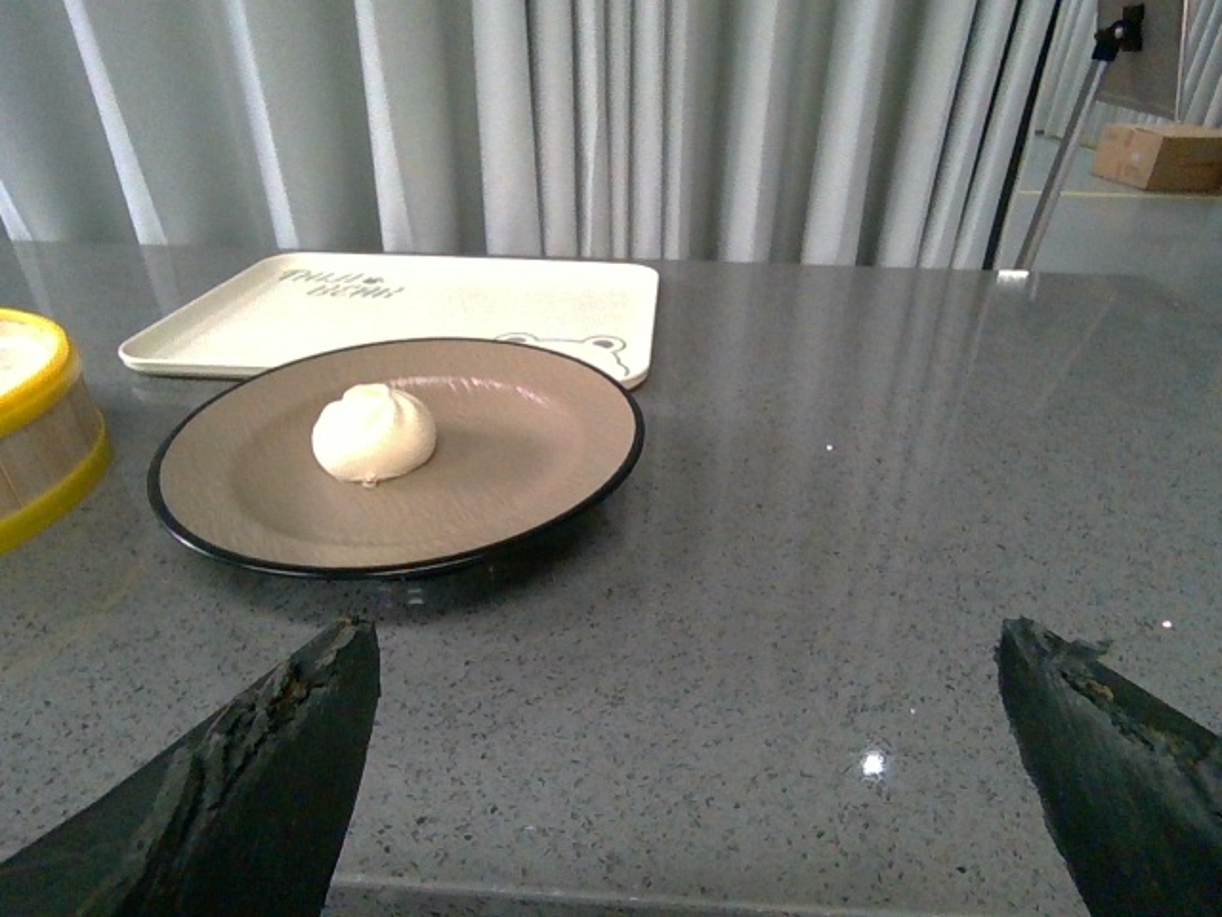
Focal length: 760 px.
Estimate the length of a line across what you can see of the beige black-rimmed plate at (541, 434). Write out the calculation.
Actual span ~ 21.6 cm
Edge pixels: (149, 490), (641, 429)
Apparent span = sqrt((641 - 149)**2 + (490 - 429)**2) = 496 px
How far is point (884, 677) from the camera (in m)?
0.29
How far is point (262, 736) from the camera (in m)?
0.07
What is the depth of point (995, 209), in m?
0.75
